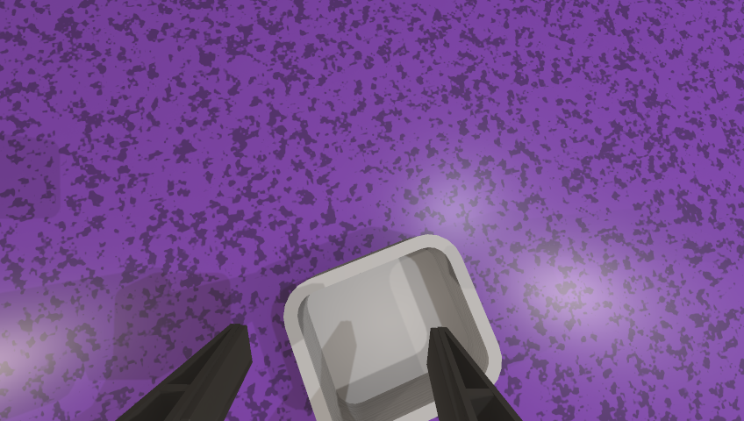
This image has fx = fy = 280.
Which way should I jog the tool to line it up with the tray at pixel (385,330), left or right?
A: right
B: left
A: right
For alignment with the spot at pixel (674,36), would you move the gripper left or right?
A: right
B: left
A: right
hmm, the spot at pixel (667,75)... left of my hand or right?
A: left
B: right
B: right
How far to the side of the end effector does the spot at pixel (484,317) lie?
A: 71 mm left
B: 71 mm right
B: 71 mm right
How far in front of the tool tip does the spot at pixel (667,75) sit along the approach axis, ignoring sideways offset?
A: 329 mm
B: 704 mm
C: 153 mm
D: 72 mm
C: 153 mm
